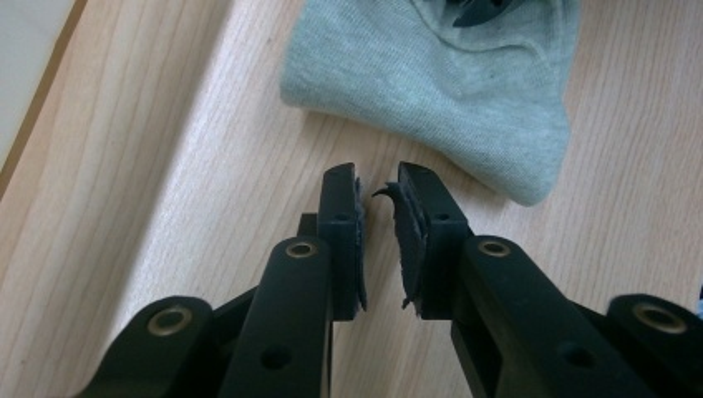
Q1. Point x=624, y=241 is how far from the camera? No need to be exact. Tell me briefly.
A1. About 12 cm from the camera.

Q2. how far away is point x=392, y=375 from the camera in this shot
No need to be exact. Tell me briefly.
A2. 11 cm, roughly.

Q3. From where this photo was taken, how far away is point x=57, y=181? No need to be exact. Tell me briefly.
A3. Around 11 cm.

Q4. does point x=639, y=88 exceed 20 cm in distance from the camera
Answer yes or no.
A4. no

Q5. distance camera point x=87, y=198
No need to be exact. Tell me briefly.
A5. Maybe 11 cm.

